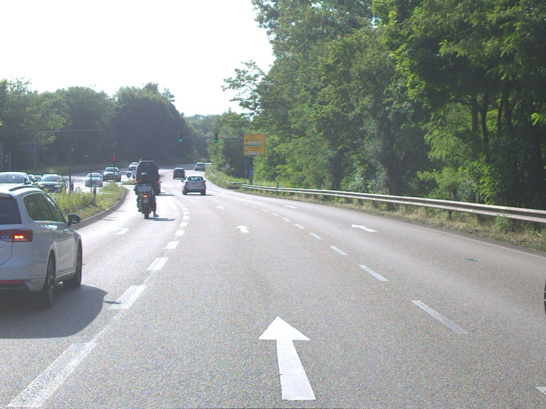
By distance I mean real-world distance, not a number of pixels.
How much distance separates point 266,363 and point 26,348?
2.33m

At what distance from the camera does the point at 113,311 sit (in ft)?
44.4

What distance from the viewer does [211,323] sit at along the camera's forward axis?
40.7ft

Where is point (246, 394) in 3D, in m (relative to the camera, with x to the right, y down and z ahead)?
(-0.19, 1.36, 8.38)

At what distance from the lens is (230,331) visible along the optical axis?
11.8m

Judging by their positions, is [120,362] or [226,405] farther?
[120,362]

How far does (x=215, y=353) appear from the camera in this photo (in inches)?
407

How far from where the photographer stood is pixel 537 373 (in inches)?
367

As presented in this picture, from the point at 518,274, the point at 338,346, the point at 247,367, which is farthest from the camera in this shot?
the point at 518,274

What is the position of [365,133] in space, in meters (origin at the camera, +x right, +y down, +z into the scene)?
(5.34, -4.08, 67.64)

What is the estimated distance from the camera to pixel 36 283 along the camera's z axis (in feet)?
40.8

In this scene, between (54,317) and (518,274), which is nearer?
(54,317)

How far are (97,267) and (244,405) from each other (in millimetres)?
12591

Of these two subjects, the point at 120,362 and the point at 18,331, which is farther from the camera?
the point at 18,331

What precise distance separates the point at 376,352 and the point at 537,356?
1.38 m

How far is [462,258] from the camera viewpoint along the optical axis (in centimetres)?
2180

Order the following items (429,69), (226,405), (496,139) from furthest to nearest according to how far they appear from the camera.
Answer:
(496,139) > (429,69) > (226,405)

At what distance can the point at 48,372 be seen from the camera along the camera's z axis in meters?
9.31

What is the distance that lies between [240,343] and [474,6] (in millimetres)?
18295

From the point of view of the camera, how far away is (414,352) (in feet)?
33.9

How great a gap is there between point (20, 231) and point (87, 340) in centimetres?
175

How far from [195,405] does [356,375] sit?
68.4 inches

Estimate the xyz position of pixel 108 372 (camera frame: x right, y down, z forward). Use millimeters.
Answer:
(-1300, 1318, 9233)
